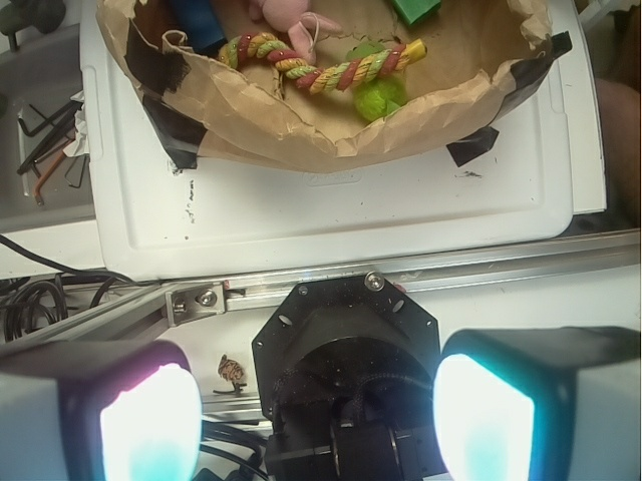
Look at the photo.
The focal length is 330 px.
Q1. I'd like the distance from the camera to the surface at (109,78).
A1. Somewhere near 262 millimeters.

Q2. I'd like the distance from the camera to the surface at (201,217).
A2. Somewhere near 265 millimeters.

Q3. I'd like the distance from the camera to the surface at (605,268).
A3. Somewhere near 262 millimeters.

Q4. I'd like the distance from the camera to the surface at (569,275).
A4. Somewhere near 263 millimeters.

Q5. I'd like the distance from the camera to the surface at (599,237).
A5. Somewhere near 263 millimeters.

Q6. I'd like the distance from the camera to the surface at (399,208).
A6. Somewhere near 261 millimeters.

